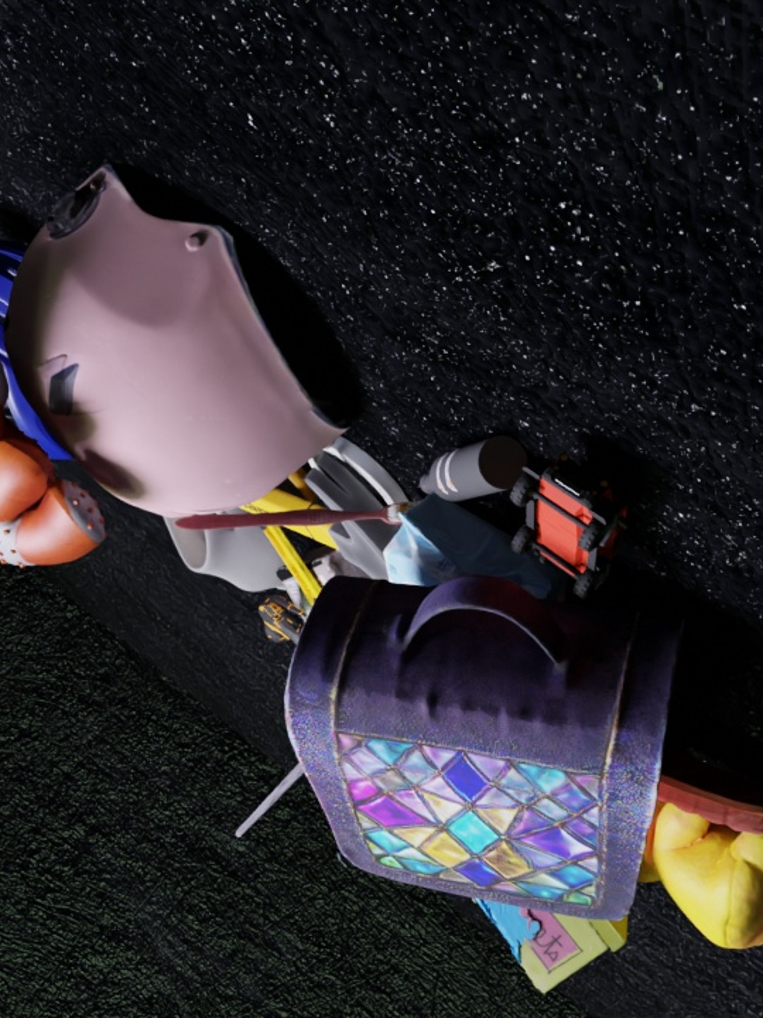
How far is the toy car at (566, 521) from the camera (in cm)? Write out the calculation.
Endpoints: (576, 466), (576, 595)
Actual size ≈ 6.6 cm
Apparent size = 595 - 466 = 129 px
Focal length ≈ 1300 px
Distance = focal length × actual size / apparent size = 1300 × 6.6 / 129 = 66.5 cm
